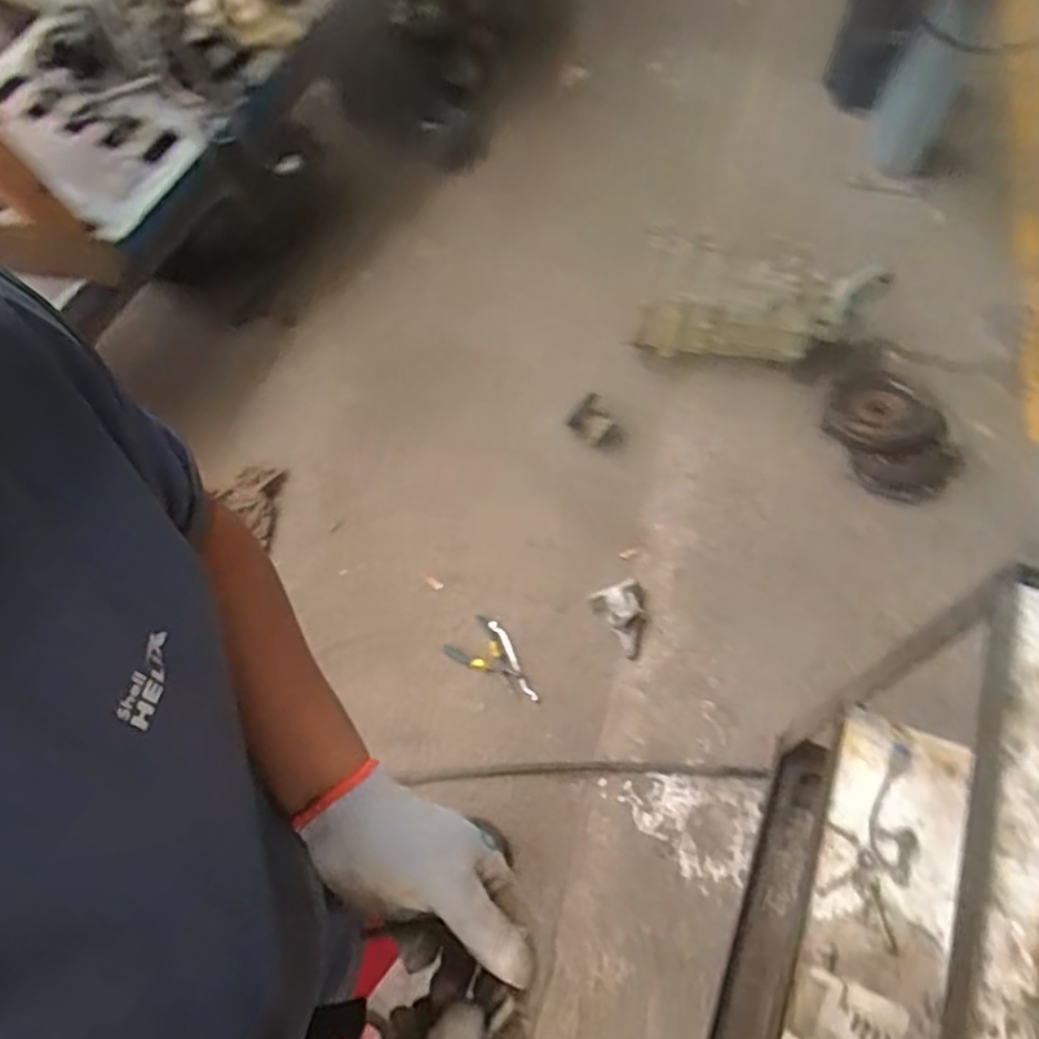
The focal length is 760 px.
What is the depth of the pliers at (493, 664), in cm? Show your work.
Opposite edges: (443, 649), (541, 699)
Actual size parallel to the image plane ≈ 22.3 cm
Size in the image = √((541 − 443)² + (699 − 649)²) = 110 px
Distance = focal length × actual size / size in the image = 760 × 22.3 / 110 = 154.1 cm
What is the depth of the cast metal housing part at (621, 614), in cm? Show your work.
Opposite edges: (592, 593), (637, 657)
Actual size parallel to the image plane ≈ 15.9 cm
Size in the image = √((637 − 592)² + (657 − 593)²) = 78 px
Distance = focal length × actual size / size in the image = 760 × 15.9 / 78 = 154.9 cm
